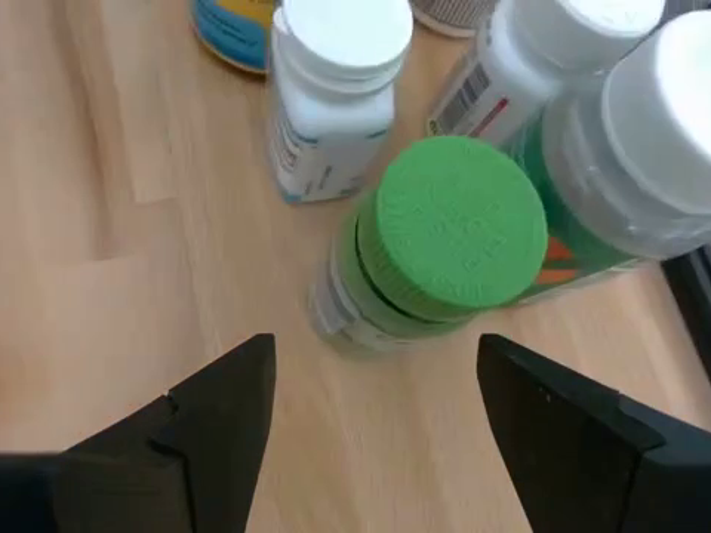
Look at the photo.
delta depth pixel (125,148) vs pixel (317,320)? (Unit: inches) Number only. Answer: 2.2
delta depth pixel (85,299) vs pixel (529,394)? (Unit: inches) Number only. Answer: 5.6
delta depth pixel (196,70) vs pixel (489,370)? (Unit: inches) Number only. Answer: 4.7
